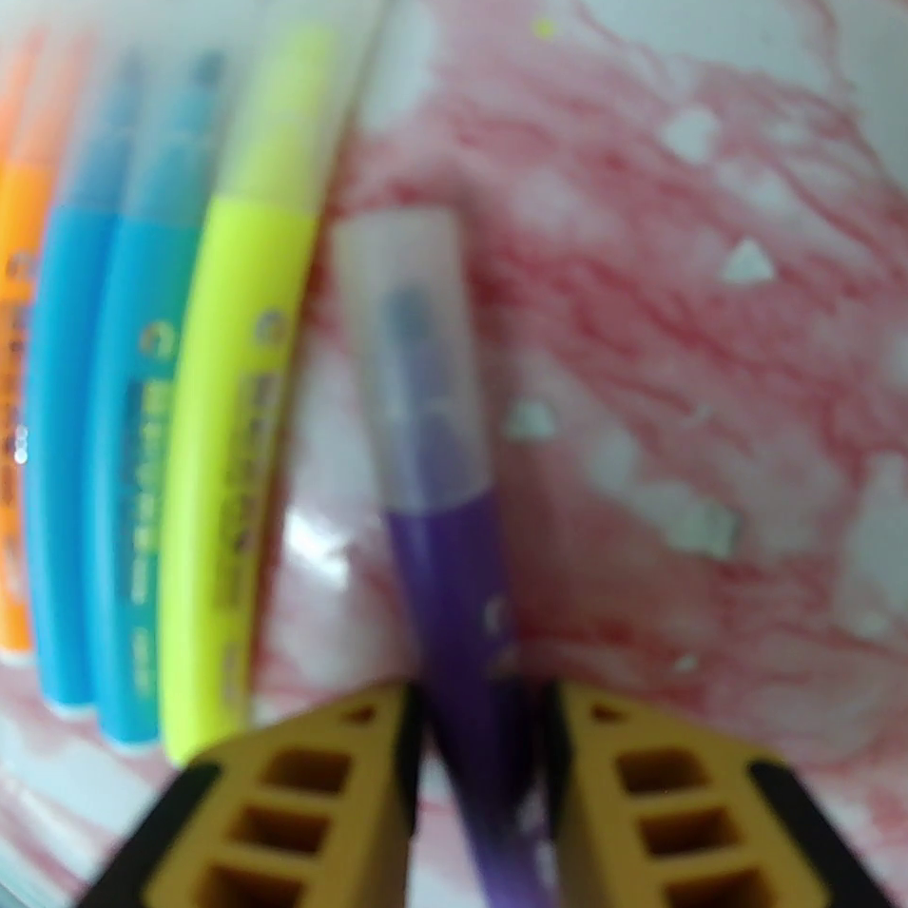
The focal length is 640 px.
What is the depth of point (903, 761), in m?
0.088
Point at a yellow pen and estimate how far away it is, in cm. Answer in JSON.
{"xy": [326, 10], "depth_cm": 7.9}
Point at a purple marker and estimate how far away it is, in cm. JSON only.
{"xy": [397, 258], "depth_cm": 7.1}
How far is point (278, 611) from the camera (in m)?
0.095
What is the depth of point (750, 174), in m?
0.077
